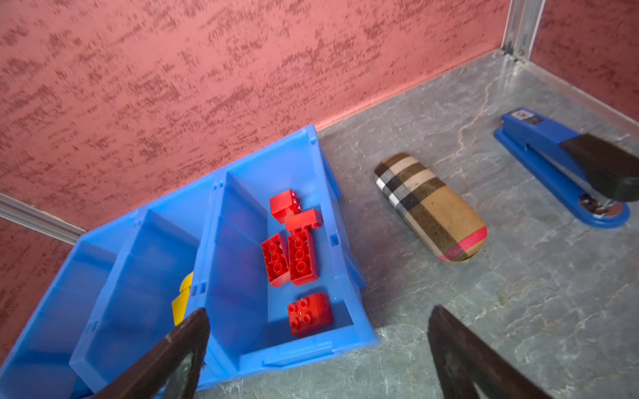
Query: Would it be wrong to say the blue-and-black stapler is in the right half of the picture?
Result: no
Query: With the camera turning leftward, would whatever is at the centre of the current view leave the shot earlier or later than the tan plaid case at (430, 207)?
Result: later
